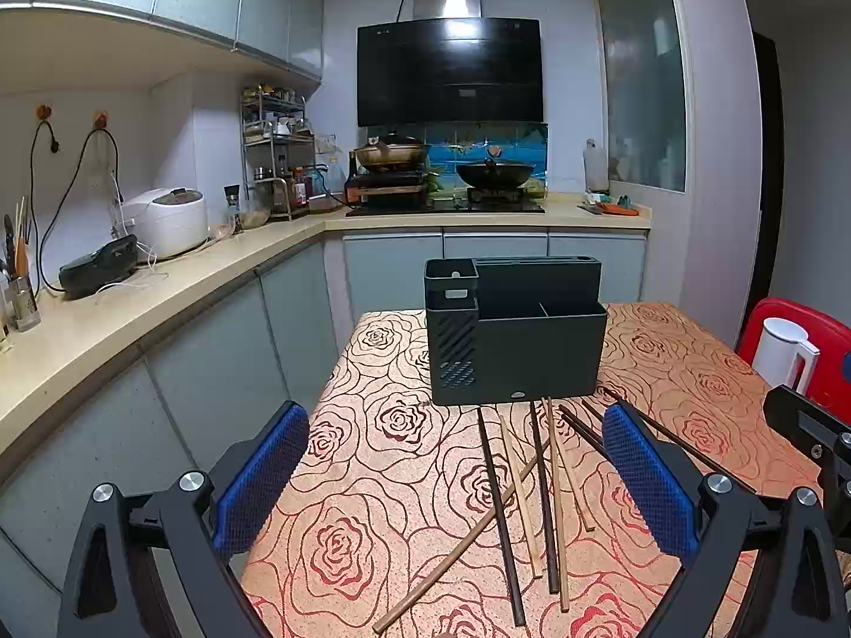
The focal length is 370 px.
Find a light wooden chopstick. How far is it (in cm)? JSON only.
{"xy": [454, 555], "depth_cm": 24.1}
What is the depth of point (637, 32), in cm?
100.1
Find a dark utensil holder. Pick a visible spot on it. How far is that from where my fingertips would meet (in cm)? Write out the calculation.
Where the fingertips would meet: at (452, 400), depth ≈ 13.1 cm
Dark utensil holder: at (514, 329), depth ≈ 39.8 cm
Ahead = object depth − fingertip depth = 39.8 − 13.1 = 26.7 cm
Right of the fingertips ≈ 6.8 cm
Down from the fingertips ≈ -0.7 cm
Distance = √(ahead² + right² + down²) = √(26.7² + 6.8² + (-0.7)²) = 27.6 cm
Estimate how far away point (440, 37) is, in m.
1.33
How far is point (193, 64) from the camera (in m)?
0.81
